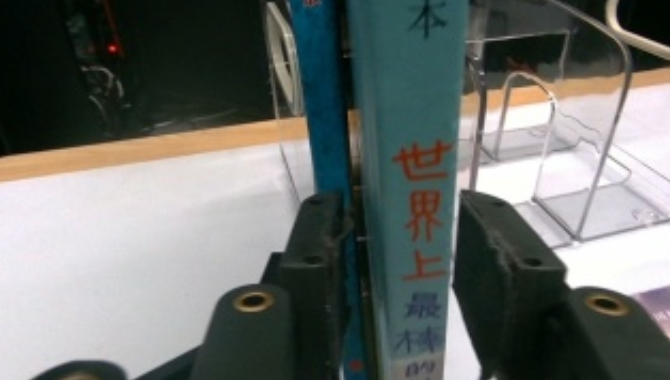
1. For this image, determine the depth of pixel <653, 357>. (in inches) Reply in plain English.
The camera is 2.3 inches from pixel <653, 357>.
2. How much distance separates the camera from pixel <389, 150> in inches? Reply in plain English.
The depth is 2.7 inches.
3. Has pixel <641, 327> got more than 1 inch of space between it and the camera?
yes
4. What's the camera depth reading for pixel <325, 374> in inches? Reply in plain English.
Somewhere near 3.1 inches.
